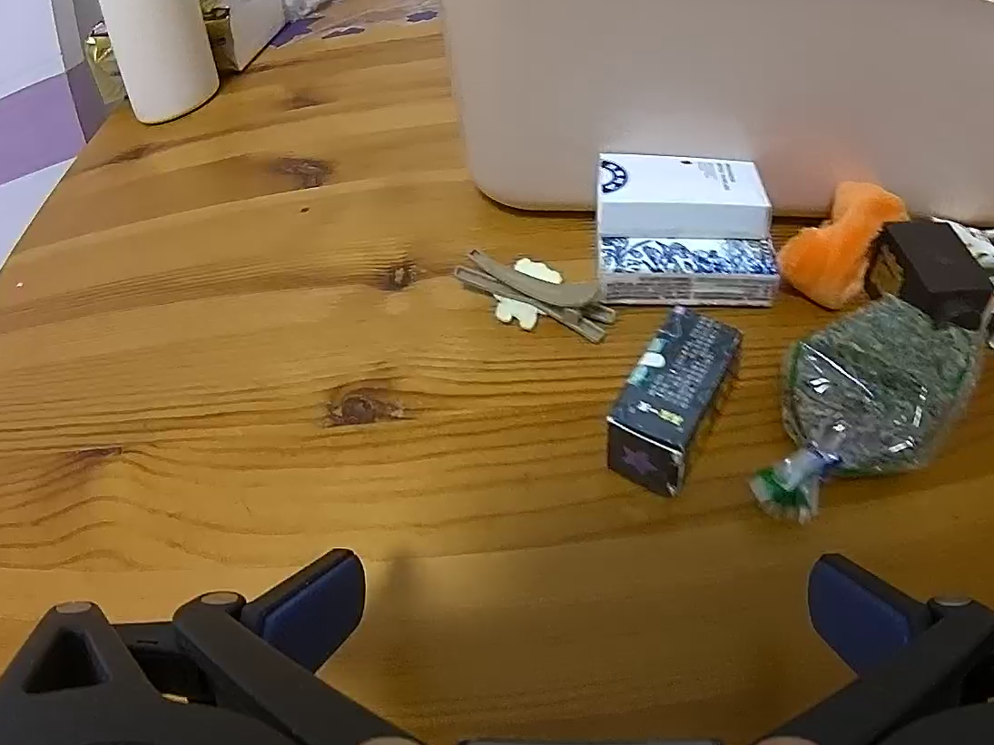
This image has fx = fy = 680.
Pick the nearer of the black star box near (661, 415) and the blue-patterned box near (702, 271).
black star box
